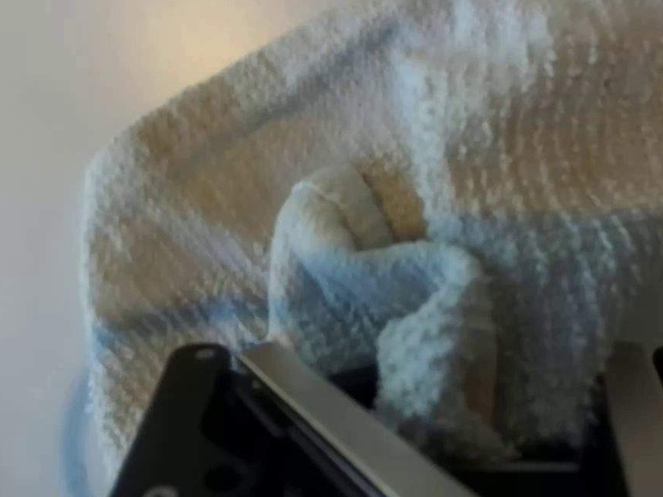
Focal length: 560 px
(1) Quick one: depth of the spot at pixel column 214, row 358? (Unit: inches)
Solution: 4.7 inches.
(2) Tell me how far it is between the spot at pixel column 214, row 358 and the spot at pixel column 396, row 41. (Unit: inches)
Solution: About 3.3 inches, straight-line.
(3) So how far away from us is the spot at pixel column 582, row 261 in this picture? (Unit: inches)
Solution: Somewhere near 4.2 inches.
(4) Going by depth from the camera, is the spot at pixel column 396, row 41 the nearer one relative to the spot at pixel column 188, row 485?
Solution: No.
